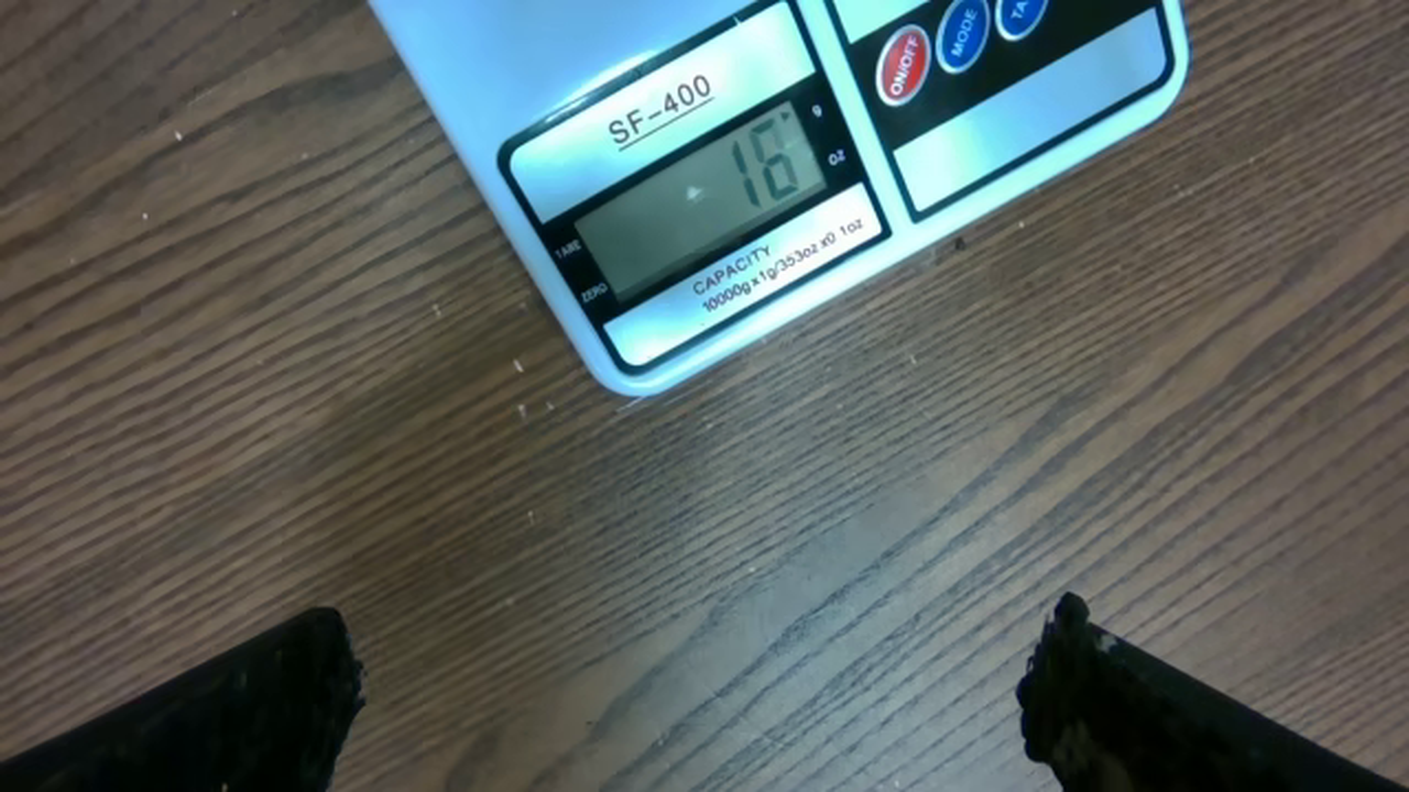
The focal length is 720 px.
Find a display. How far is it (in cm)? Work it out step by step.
Position in the image: (751, 174)
Edge pixels: (596, 264), (806, 143)
Apparent size = sqrt((806 - 596)**2 + (264 - 143)**2) = 242 px
Actual size ~ 5.1 cm
Depth = focal length * actual size / apparent size = 720 * 5.1 / 242 = 15.2 cm
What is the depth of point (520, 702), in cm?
19.1
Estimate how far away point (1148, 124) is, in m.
0.161
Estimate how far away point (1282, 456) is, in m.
0.200
